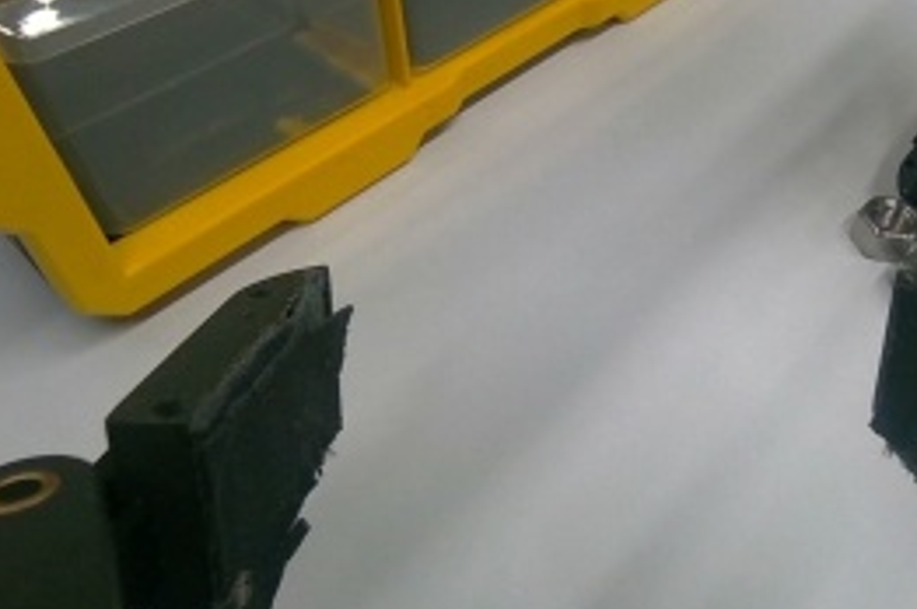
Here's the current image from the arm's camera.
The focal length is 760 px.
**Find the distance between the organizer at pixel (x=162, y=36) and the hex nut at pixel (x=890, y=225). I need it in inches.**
roughly 9 inches

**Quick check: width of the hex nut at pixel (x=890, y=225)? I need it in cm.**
roughly 2 centimetres

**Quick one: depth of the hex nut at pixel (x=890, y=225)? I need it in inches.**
roughly 10 inches

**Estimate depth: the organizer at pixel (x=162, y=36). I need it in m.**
roughly 0.21 metres

